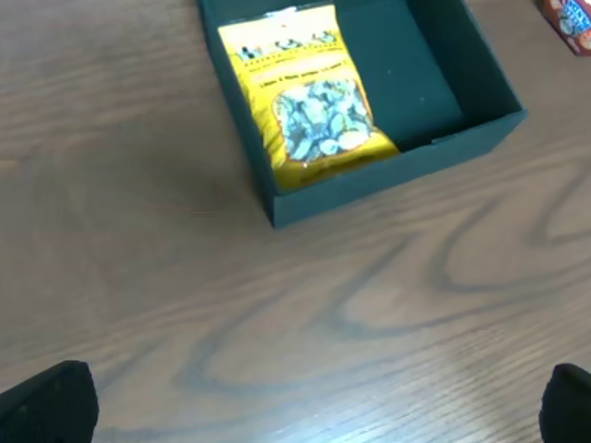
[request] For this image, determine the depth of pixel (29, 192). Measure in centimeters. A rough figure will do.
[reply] 41 cm
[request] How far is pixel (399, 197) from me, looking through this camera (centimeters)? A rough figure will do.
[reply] 42 cm
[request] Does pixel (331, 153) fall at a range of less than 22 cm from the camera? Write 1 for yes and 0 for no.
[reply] 0
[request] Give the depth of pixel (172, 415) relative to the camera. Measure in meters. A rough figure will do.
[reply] 0.37 m
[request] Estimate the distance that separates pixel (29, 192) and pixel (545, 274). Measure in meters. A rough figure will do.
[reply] 0.43 m
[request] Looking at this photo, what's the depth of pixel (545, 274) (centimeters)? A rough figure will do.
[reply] 40 cm
